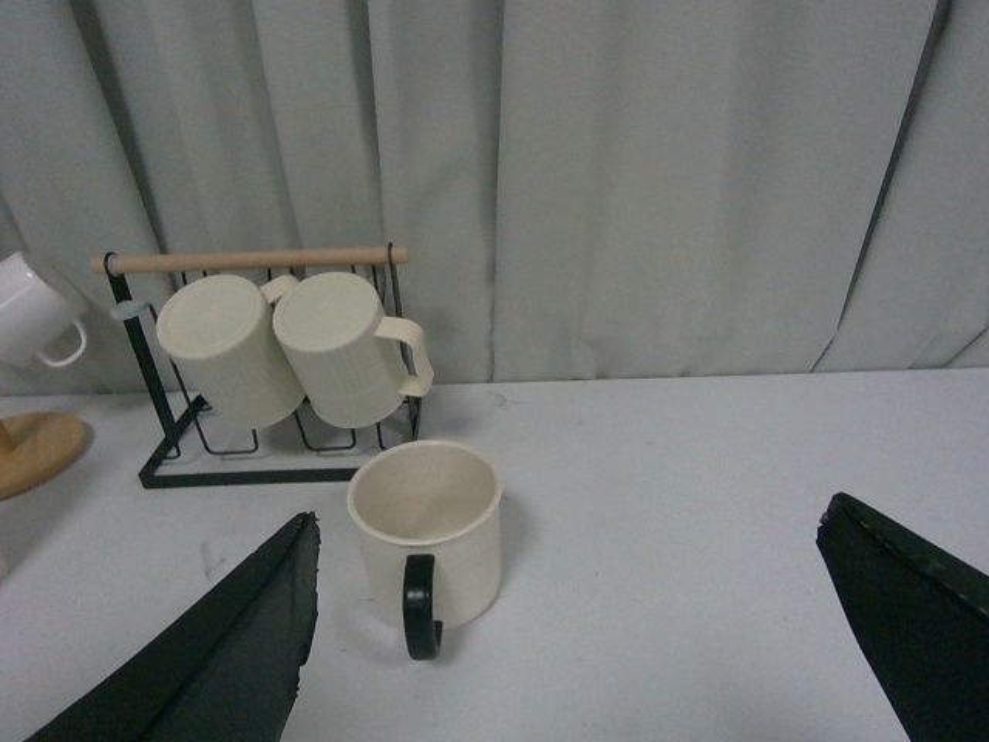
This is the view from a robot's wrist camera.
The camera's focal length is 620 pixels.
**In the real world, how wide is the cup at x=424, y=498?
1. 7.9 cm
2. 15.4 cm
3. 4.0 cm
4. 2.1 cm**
1. 7.9 cm

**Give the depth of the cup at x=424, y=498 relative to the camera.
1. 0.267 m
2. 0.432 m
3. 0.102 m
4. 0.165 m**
2. 0.432 m

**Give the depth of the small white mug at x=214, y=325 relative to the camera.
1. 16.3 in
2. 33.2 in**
1. 16.3 in

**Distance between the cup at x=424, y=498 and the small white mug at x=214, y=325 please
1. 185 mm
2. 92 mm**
1. 185 mm

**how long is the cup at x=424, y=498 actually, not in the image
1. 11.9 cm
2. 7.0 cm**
1. 11.9 cm

